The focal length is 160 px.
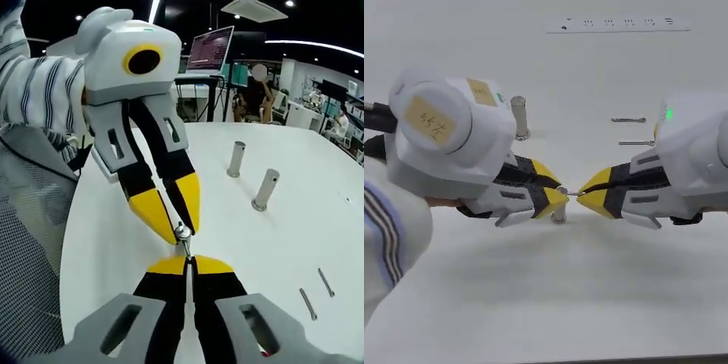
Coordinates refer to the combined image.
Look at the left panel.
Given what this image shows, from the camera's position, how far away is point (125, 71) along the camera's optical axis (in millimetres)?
86

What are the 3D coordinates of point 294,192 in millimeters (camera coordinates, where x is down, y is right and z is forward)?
(19, 221, 260)

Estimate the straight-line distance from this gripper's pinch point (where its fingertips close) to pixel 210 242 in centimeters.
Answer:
6.6

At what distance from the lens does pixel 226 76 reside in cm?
152.9

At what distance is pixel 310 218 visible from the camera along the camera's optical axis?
206 millimetres

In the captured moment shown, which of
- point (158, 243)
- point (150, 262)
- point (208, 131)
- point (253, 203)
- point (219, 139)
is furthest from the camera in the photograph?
point (208, 131)

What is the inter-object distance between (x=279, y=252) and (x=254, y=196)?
0.348 ft

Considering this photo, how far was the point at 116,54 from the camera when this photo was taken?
0.071m

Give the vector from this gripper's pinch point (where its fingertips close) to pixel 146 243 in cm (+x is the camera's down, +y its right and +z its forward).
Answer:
(0.9, -4.5, 5.4)

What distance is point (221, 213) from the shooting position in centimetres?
22.0

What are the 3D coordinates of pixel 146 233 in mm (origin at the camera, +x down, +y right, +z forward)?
(64, -44, 190)

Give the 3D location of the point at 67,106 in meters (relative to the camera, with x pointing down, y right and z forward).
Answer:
(-0.092, -0.137, 0.142)

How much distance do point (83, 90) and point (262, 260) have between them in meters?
0.280

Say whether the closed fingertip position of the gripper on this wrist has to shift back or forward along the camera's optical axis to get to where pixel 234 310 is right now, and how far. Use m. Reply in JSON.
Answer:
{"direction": "back", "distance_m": 0.079}

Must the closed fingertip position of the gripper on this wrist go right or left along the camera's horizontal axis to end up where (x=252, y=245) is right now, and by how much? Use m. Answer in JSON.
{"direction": "right", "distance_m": 0.085}

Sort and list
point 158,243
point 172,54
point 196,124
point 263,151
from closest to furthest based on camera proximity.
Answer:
point 172,54 < point 158,243 < point 263,151 < point 196,124

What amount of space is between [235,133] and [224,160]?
0.619 feet

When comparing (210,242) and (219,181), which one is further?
(219,181)

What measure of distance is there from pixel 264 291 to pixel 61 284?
23.1cm

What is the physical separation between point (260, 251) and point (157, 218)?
143 mm

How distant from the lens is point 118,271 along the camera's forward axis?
14.6 centimetres

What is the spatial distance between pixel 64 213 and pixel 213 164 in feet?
0.978

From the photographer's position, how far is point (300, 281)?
127mm

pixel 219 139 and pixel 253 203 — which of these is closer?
pixel 253 203

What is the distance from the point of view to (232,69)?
56.18 inches

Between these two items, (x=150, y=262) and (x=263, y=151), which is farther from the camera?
(x=263, y=151)

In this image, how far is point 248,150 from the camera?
0.387 meters
